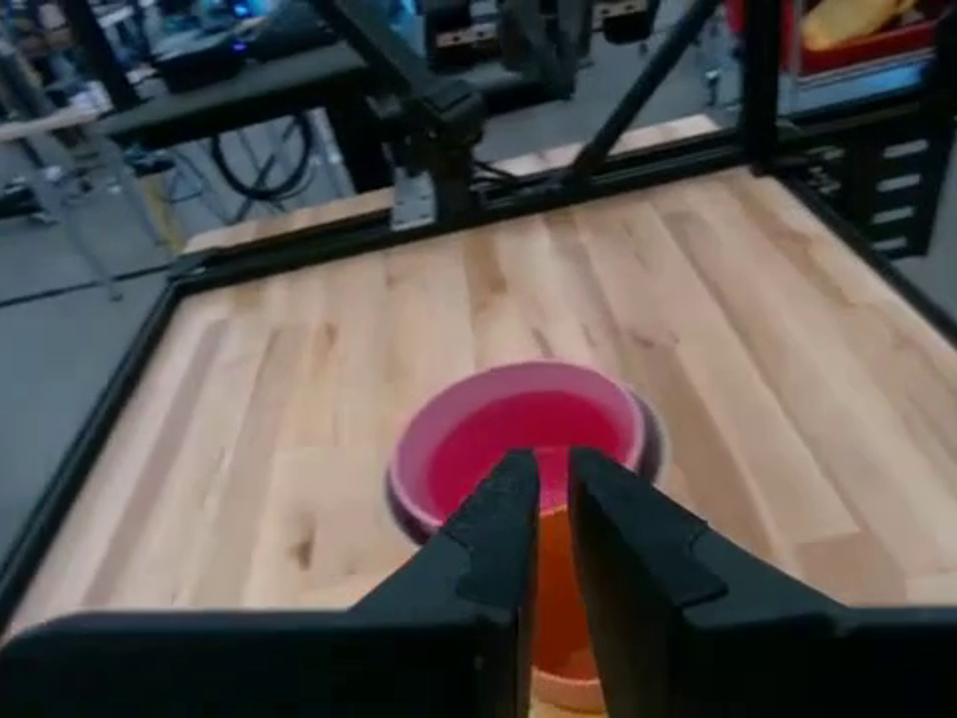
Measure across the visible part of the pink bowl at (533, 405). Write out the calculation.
True span ≈ 15.0 cm
Edges: (390, 473), (631, 396)
Span in pixels = √((631 − 390)² + (473 − 396)²) = 253 px
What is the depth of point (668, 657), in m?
0.061
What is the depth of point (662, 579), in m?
0.063
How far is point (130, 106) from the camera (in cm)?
103.6
